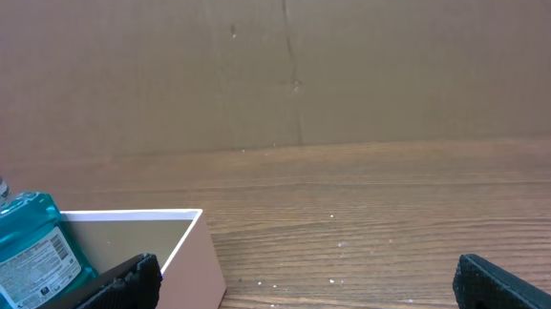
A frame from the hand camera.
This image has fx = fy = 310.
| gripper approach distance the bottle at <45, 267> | 13.8 centimeters |
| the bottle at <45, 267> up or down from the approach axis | Down |
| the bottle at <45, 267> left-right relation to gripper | Left |
